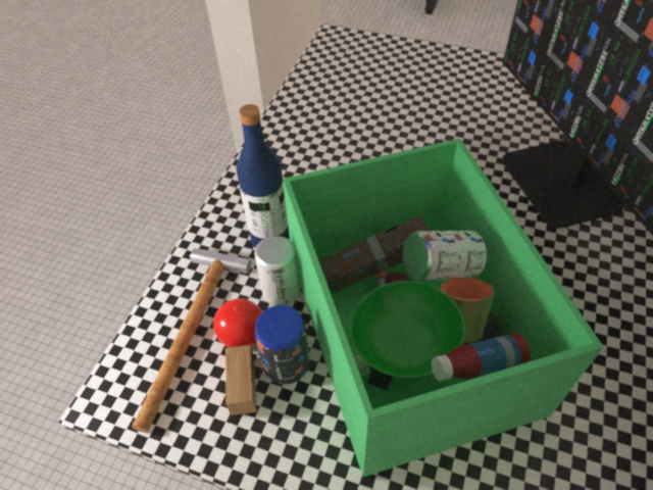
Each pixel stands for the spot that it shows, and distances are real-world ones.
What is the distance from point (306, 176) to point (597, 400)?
0.567 metres

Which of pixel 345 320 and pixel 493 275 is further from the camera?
pixel 345 320

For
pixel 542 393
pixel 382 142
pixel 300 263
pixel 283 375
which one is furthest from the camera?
pixel 382 142

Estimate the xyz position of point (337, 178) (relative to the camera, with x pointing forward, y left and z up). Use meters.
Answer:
(0.882, -0.017, 0.107)

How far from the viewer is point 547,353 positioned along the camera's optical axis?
78.4cm

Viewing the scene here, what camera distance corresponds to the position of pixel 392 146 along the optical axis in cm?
122.6

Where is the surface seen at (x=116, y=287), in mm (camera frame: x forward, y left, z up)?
(2162, 819, -165)

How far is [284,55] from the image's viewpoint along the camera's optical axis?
6.766ft

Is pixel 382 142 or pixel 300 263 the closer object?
pixel 300 263

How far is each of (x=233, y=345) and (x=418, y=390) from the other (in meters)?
0.302

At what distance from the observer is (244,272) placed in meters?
1.006

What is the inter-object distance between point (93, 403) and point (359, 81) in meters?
0.946

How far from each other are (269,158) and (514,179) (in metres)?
0.542

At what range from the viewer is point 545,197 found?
3.625ft

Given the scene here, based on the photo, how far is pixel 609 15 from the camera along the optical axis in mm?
894

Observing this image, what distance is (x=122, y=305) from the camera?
6.918ft

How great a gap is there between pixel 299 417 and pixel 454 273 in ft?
1.058

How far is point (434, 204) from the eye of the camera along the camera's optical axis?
1.008 m

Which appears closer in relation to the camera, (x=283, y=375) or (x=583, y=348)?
(x=583, y=348)

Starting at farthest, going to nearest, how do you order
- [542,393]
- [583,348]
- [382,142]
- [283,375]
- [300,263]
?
[382,142] > [300,263] > [283,375] > [542,393] > [583,348]

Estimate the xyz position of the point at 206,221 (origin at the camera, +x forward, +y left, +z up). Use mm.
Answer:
(1104, 239, 48)

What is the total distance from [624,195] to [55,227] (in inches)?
86.16

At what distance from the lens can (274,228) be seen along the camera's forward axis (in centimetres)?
100.2
